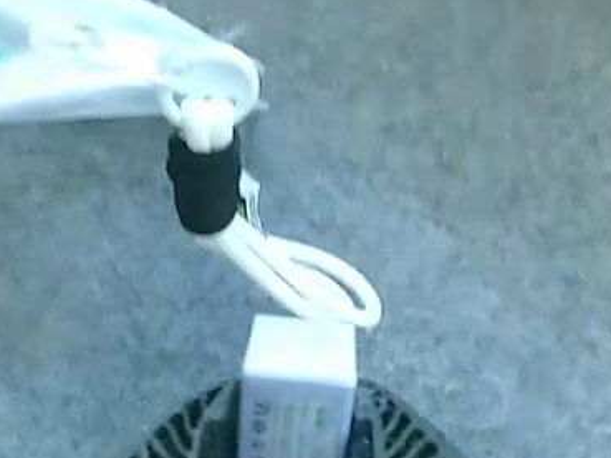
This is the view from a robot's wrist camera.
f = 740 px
the spot at 451,215 camera range = 31.7 cm
the spot at 447,202 to the spot at 451,215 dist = 0.7 cm
camera range to the spot at 447,202 = 32.0 cm
the spot at 378,331 distance from viewpoint = 29.0 cm
